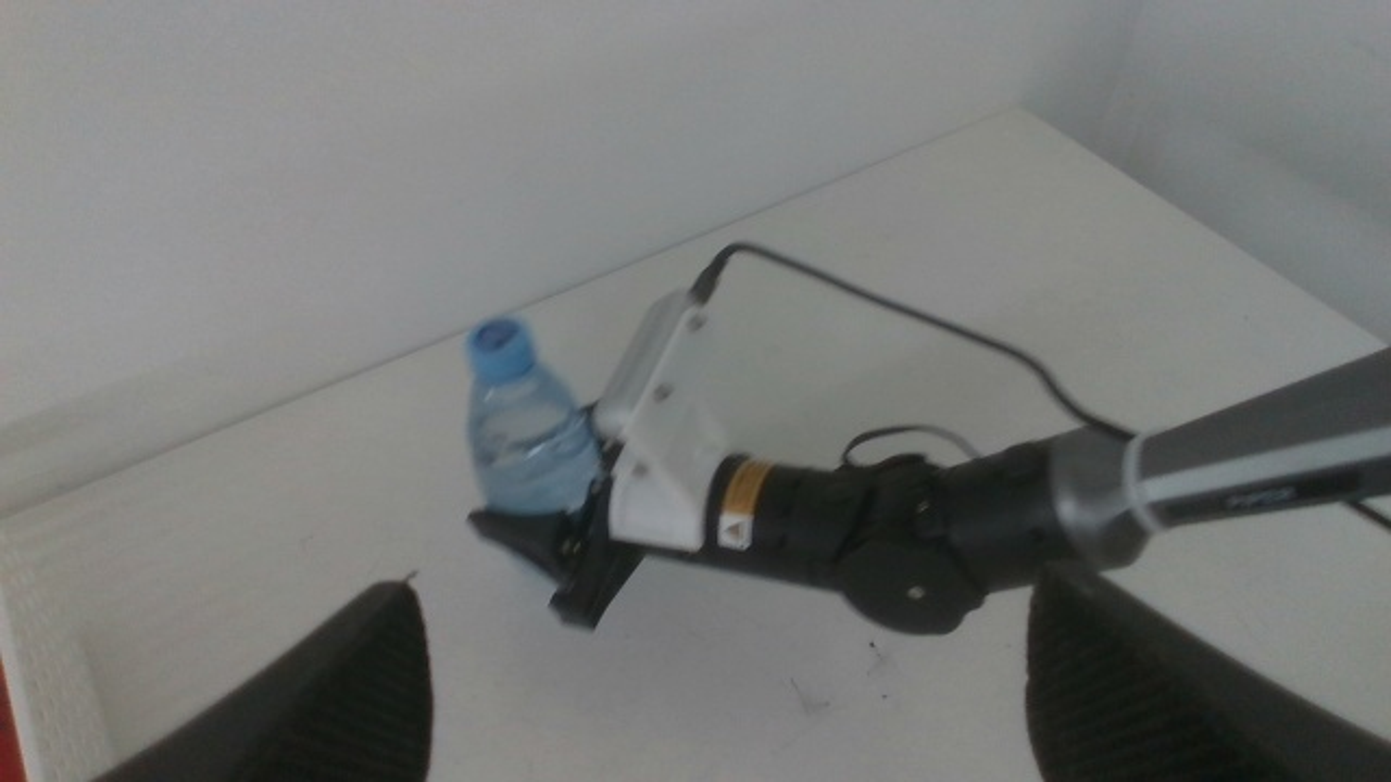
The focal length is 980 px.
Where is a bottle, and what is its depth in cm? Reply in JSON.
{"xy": [529, 435], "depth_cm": 45.5}
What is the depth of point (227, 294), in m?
0.59
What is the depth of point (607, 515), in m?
0.48
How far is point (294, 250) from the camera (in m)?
0.59
